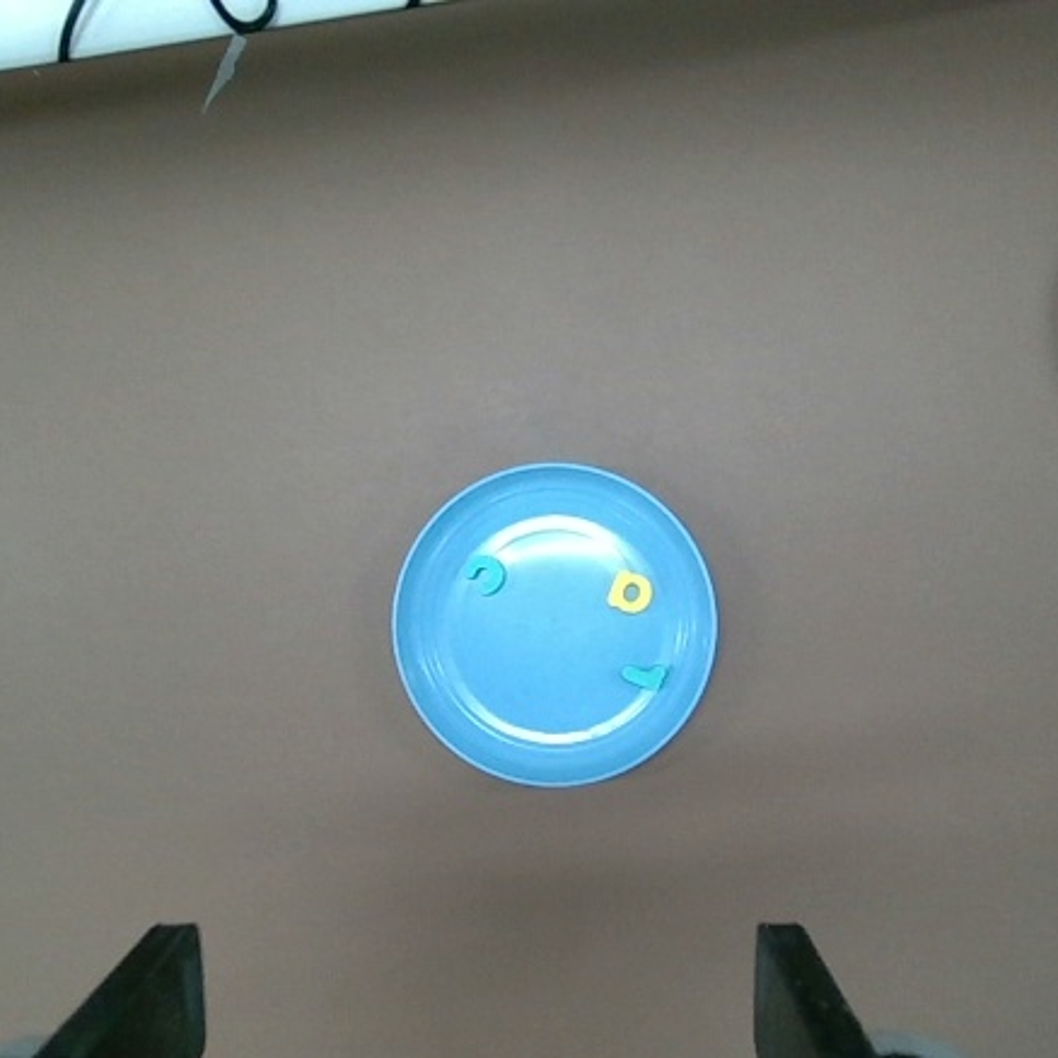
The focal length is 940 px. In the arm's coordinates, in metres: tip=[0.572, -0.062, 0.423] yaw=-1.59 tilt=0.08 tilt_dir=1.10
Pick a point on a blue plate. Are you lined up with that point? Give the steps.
Blue plate: at (551, 597)
Going straight down, the gripper lands at: (574, 652)
Error right in the image ≈ -0.014 m
Error up in the image ≈ 0.035 m
Image right, in the arm's axes = (cos(yaw), sin(yaw)) = (cos(-1.59), sin(-1.59)) = (-0.019, -1.000)
Image up, in the arm's axes = (-sin(yaw), cos(yaw)) = (1.000, -0.019)
Move = error right × image right + error up × image up = -0.014 × (-0.019, -1.000) + 0.035 × (1.000, -0.019) = (0.035, 0.013) m
Target = tip + move = (0.572, -0.062) + (0.035, 0.013) = (0.607, -0.049) m
Length of the move = √(0.035² + 0.013²) = 0.037 m
Lined up (within 0.02 m)? 0.037 ≥ 0.02, so no
